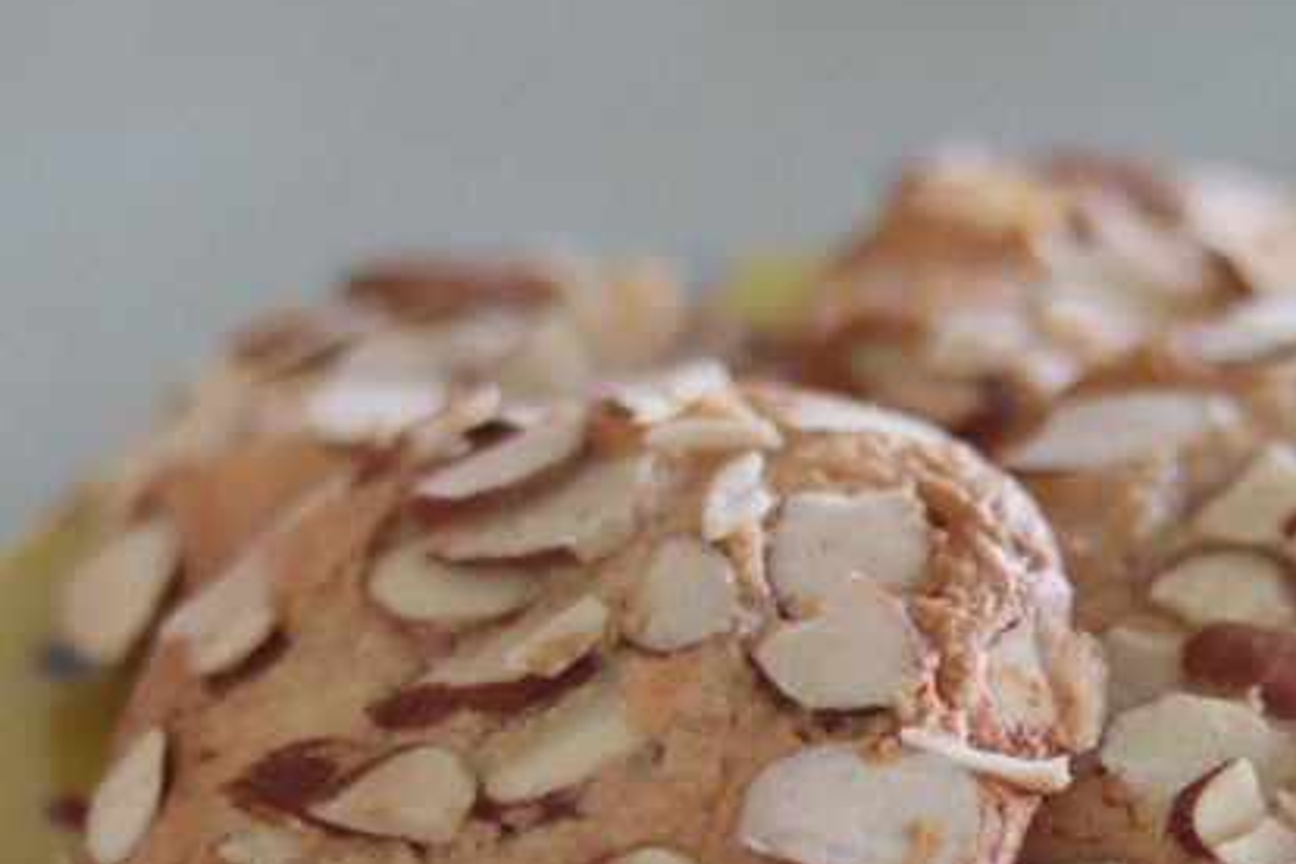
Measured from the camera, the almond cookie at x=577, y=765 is 10.4 inches away.
